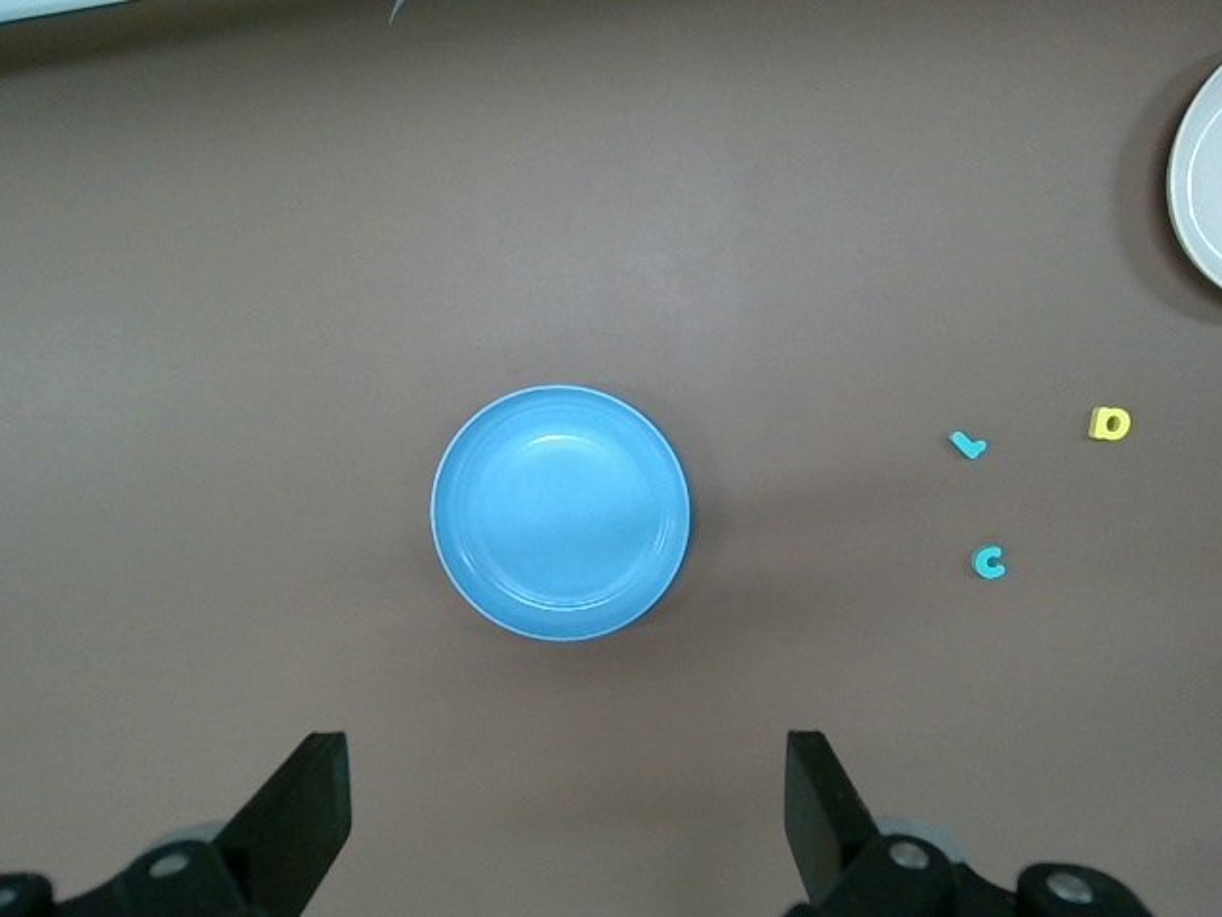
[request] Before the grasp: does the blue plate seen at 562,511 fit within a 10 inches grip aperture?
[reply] Yes.
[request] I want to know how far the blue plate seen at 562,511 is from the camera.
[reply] ~57.9 centimetres.
